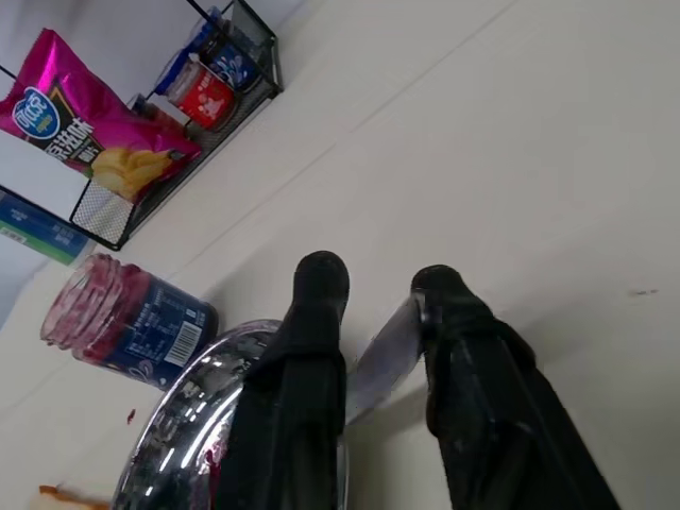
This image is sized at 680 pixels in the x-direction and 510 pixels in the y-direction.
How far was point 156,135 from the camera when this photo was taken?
0.478m

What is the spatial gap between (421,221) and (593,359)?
0.095 metres

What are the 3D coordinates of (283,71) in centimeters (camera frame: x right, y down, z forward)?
(-5.6, -19.9, 45.6)

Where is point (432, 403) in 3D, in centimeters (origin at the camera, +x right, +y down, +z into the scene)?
(1.9, 2.8, 8.0)

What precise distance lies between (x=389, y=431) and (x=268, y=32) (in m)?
0.526

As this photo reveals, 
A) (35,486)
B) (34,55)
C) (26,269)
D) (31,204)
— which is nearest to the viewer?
(35,486)

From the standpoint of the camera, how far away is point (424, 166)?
216 mm

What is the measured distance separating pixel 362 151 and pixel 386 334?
18.7cm

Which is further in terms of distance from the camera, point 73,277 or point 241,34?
point 241,34

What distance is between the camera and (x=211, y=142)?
492 millimetres

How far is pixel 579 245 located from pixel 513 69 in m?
0.115

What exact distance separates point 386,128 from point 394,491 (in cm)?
20.1

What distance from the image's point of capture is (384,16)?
354mm

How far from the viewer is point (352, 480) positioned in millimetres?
143

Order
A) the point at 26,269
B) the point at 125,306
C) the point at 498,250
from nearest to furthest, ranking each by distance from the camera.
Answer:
the point at 498,250
the point at 125,306
the point at 26,269

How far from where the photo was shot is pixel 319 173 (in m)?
0.285

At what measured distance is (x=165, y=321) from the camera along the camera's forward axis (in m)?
0.233

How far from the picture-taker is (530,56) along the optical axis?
0.207m

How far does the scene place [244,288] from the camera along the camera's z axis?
27.1 centimetres

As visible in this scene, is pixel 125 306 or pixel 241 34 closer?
pixel 125 306

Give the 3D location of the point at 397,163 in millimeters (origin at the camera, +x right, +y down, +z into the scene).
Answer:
(35, -51, 233)

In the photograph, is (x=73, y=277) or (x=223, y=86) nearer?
(x=73, y=277)

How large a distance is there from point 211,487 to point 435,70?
0.258 meters
